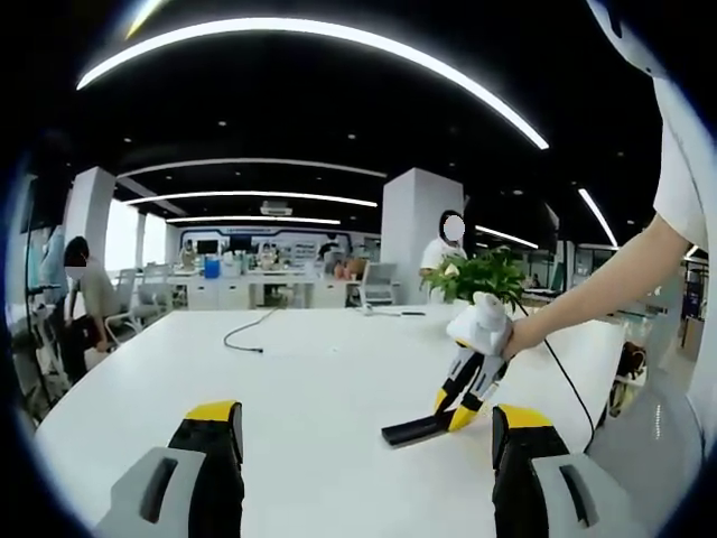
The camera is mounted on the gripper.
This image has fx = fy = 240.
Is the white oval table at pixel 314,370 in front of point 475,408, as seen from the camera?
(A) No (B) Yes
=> A
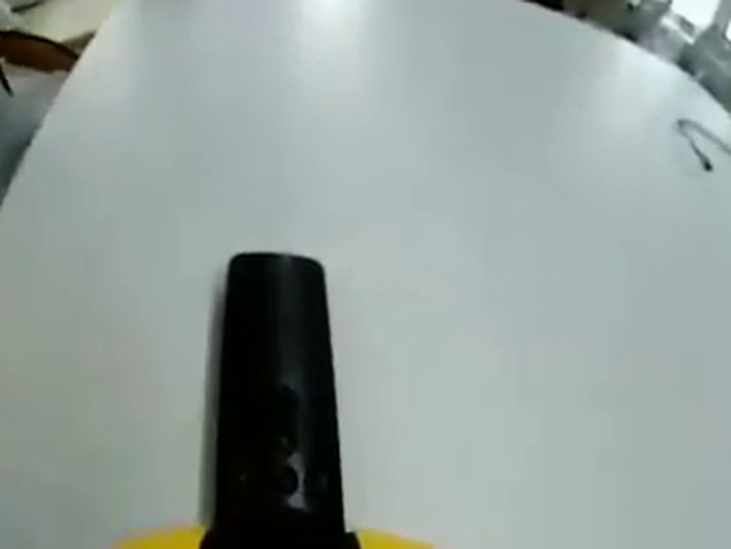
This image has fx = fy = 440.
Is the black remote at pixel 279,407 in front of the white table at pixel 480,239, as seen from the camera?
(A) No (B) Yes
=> B
